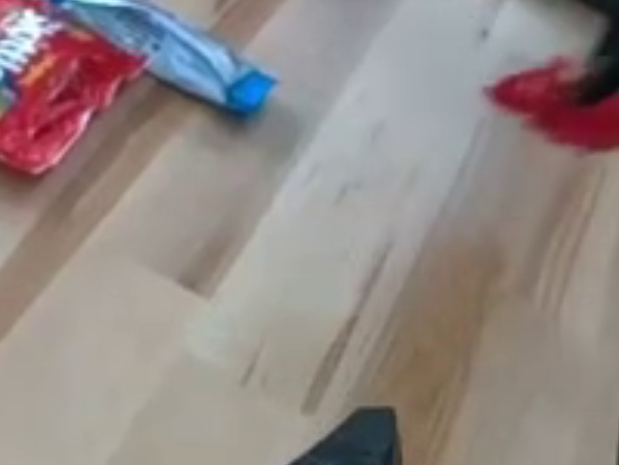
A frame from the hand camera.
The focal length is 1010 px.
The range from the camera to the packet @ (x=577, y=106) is 0.369 metres.
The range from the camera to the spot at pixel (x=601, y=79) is 0.360 metres.
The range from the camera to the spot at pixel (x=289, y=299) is 0.343 metres.
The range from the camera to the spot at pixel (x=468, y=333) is 0.361 metres.
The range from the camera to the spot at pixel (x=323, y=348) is 0.334 metres.
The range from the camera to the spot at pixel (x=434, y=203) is 0.404 metres.
